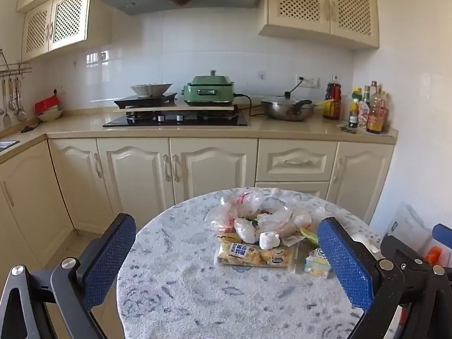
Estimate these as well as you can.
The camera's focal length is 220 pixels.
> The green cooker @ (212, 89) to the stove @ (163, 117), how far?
around 282 mm
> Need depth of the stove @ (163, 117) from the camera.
around 1054 mm
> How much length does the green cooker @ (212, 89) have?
around 236 mm
